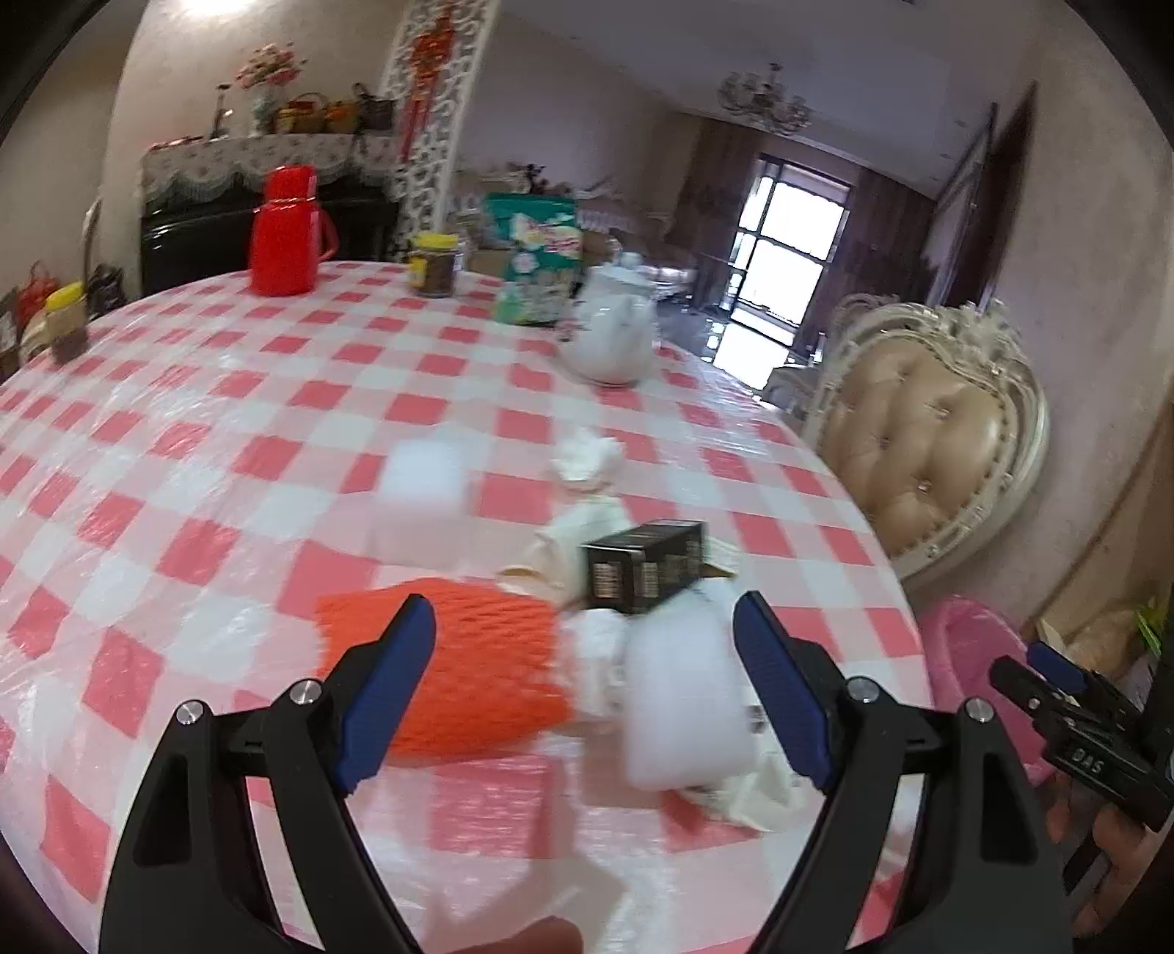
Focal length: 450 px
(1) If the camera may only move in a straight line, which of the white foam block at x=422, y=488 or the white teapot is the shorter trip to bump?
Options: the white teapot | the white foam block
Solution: the white foam block
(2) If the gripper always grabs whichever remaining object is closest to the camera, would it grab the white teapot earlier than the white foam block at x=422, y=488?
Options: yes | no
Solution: no
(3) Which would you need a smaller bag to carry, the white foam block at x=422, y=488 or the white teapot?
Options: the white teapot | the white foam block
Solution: the white foam block
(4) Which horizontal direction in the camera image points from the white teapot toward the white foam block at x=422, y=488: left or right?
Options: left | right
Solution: left
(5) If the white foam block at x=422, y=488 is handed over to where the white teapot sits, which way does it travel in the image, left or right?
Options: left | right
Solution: right
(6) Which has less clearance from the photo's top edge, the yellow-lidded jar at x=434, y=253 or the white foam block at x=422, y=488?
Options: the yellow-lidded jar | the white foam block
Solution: the yellow-lidded jar
